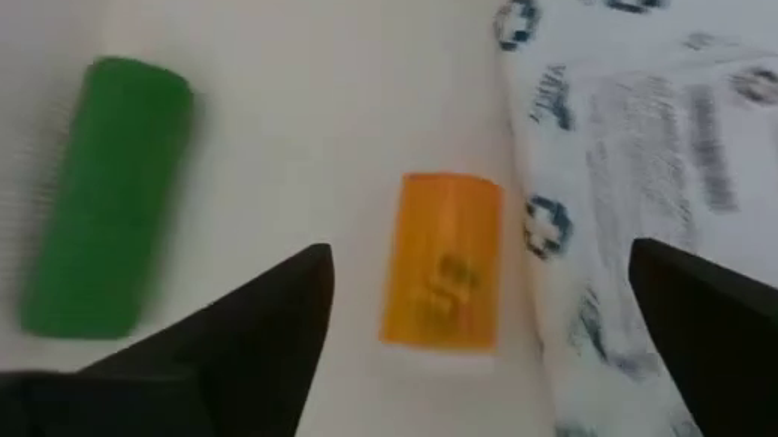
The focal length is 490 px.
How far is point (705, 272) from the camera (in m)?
0.09
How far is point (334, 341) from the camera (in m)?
0.20
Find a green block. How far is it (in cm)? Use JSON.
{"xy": [107, 197], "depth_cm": 19.5}
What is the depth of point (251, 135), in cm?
21.6
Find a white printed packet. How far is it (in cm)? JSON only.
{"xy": [687, 153], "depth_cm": 16.1}
